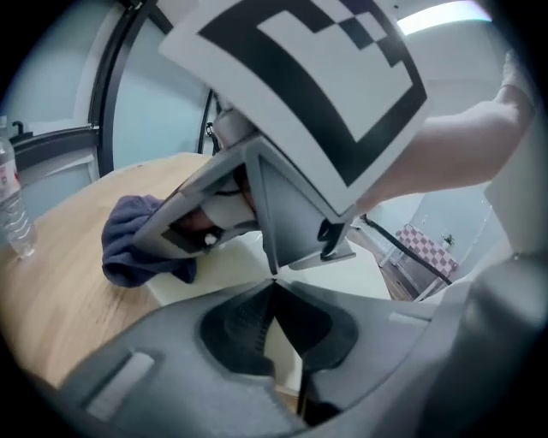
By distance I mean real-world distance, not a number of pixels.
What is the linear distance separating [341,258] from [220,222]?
10.9cm

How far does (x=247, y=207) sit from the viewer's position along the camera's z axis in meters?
0.072

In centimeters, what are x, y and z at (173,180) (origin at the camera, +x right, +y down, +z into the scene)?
(-35.0, -12.3, 37.4)

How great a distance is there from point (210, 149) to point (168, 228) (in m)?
2.842

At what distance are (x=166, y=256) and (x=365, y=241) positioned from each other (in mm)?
3070

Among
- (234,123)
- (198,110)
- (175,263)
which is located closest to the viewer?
(234,123)

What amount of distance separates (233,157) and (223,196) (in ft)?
0.075

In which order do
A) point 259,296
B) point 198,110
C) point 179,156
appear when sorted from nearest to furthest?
point 259,296 < point 179,156 < point 198,110

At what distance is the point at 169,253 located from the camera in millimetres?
83

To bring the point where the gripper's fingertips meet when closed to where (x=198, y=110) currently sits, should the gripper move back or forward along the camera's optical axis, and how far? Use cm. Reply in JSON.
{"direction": "forward", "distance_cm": 129.4}

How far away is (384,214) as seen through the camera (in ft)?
7.520

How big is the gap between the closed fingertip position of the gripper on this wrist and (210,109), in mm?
2689

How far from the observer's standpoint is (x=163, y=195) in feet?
0.922

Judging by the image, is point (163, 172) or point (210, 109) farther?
point (210, 109)

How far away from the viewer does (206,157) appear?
89.7 centimetres

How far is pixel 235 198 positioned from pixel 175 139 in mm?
1820

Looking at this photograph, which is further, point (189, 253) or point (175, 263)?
point (175, 263)

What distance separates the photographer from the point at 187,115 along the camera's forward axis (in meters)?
1.194

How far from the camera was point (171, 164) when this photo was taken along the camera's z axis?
530mm

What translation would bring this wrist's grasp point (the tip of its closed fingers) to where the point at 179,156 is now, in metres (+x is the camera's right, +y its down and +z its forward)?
(-0.684, -0.483, 0.641)

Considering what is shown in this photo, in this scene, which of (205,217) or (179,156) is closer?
(205,217)

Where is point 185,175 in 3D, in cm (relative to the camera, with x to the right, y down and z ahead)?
(-35.3, -16.1, 44.2)

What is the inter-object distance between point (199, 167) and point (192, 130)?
151.6cm

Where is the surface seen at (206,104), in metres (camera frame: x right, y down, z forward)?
(-1.070, -1.770, 1.527)

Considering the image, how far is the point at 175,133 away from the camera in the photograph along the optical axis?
3.628 feet

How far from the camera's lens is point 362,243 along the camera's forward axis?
226.2 cm
